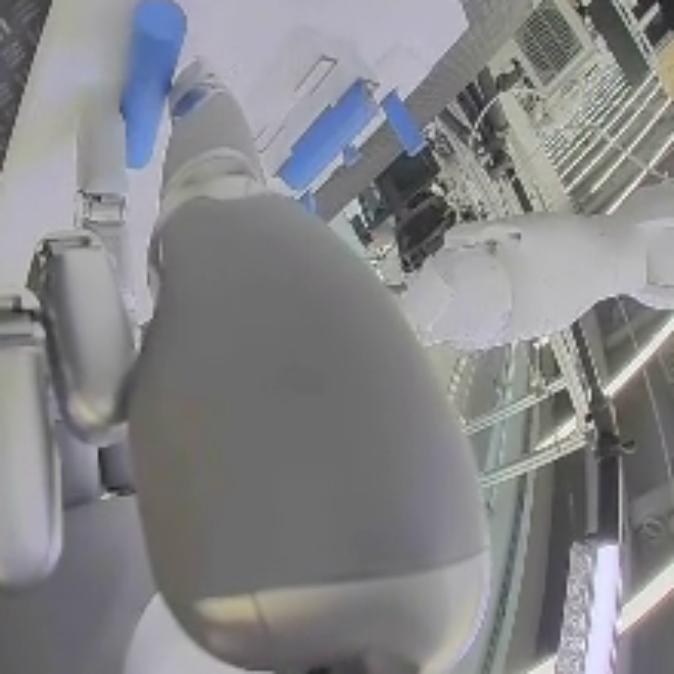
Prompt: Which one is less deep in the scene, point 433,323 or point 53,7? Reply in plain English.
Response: Point 53,7, it seems.

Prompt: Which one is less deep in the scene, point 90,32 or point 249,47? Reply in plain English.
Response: Point 90,32, it seems.

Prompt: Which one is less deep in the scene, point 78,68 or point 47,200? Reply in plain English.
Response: Point 78,68, it seems.

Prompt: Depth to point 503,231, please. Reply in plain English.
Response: Point 503,231 sits about 46.5cm away.

